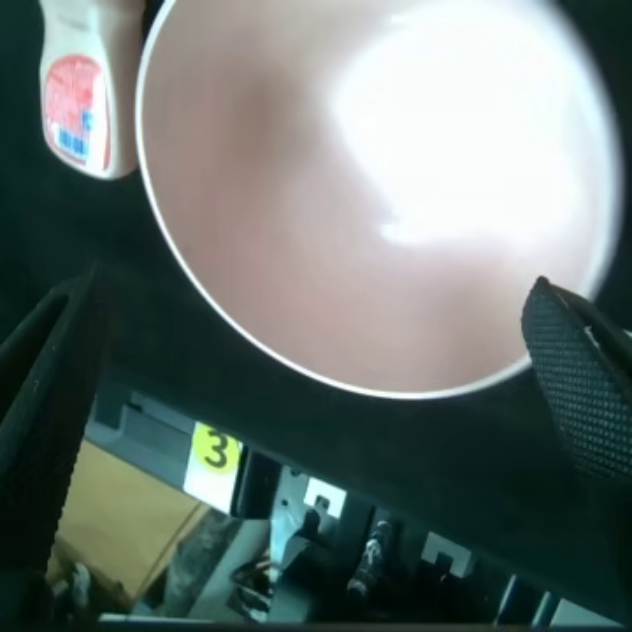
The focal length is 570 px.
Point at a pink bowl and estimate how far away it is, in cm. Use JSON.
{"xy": [378, 146], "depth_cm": 22.7}
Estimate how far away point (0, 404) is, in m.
0.097
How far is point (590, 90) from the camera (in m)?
0.126
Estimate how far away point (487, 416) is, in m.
0.280
